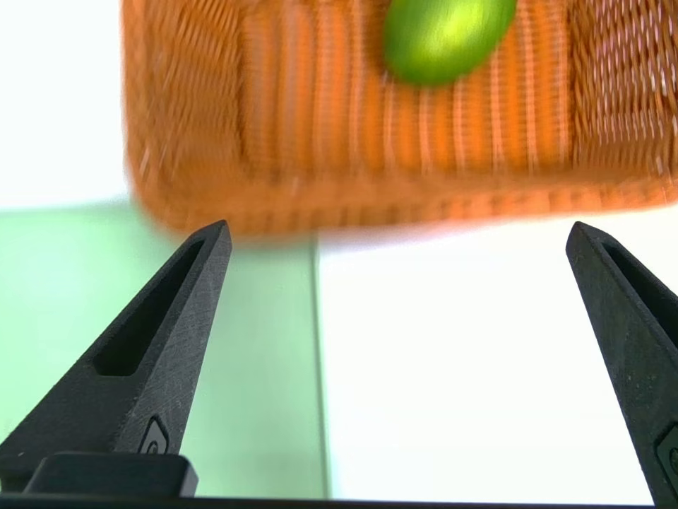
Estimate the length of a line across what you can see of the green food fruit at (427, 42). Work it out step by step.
Physical span ≈ 7.4 cm
Edges: (384, 42), (498, 42)
Apparent span = 498 − 384 = 114 px
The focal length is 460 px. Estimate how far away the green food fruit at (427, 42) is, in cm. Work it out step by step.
Depth = focal length × physical span ÷ apparent span = 460 × 7.4 ÷ 114 = 29.9 cm
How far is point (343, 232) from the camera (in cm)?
22.8
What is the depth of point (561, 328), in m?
0.310
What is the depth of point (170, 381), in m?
0.083
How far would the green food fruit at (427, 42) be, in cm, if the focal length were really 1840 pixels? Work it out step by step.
Depth = focal length × physical span ÷ apparent span = 1840 × 7.4 ÷ 114 = 119.4 cm
